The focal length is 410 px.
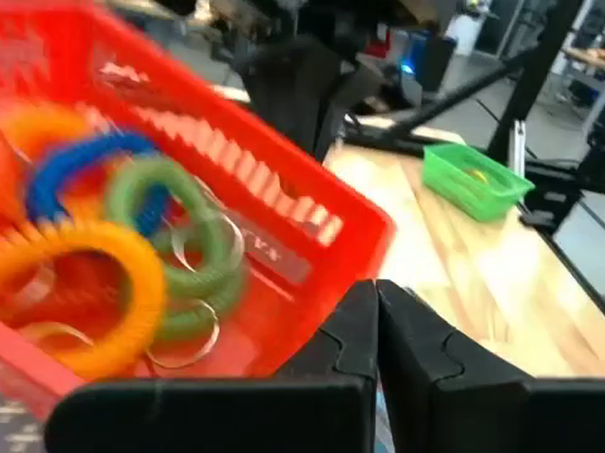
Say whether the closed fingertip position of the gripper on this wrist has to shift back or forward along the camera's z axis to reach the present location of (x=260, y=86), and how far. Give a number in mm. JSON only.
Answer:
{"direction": "forward", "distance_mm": 125}

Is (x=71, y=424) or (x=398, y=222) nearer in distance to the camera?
(x=71, y=424)

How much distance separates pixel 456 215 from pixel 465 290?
173 millimetres

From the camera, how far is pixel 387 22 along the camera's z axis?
0.227 meters

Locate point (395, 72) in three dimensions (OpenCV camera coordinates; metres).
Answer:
(0.060, -0.099, 0.259)

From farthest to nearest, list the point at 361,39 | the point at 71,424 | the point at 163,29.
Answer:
the point at 163,29
the point at 361,39
the point at 71,424

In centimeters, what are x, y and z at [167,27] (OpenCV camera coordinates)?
(-65.1, -96.6, 203.4)

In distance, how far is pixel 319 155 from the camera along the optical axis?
235 millimetres

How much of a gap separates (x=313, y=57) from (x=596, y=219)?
3195 millimetres

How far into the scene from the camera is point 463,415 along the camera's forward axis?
0.048m

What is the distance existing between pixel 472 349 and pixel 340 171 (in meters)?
0.586

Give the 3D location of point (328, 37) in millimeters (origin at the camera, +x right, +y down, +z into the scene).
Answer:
(14, -105, 225)

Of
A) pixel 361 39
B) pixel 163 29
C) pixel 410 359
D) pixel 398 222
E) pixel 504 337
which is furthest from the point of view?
pixel 163 29

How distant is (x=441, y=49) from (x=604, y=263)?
2.273 metres

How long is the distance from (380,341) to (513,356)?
1.204ft

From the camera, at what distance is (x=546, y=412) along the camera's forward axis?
3.2 centimetres

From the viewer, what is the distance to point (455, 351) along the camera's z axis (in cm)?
6.4

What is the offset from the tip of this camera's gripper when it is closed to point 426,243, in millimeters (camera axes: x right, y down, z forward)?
(142, 2, 411)

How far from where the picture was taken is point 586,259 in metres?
2.187

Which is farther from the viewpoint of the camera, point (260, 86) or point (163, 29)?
point (163, 29)

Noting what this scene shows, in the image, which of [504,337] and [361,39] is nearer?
[361,39]

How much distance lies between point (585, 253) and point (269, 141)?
2626mm

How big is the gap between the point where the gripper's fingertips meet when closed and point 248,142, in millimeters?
150

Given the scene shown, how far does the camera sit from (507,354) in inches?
15.12

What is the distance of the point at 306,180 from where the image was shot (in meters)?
0.226

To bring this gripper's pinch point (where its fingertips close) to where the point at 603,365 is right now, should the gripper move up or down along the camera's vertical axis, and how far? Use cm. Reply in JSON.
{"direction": "down", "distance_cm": 12.5}

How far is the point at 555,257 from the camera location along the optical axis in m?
0.553
